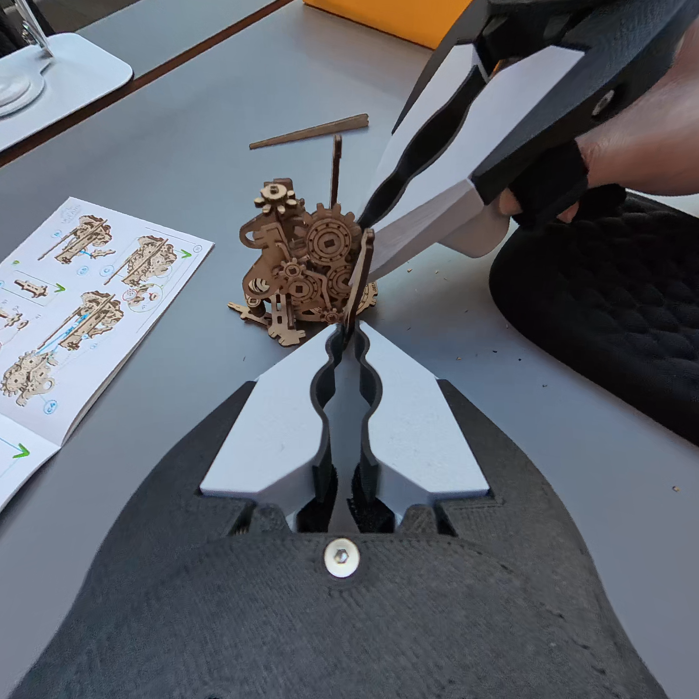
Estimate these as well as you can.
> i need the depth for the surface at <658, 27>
2.9 inches.
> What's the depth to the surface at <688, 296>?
6.2 inches.
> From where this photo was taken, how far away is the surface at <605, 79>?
3.1 inches.
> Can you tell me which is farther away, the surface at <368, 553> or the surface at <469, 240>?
The surface at <469, 240>.
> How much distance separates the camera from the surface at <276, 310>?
6.1 inches.
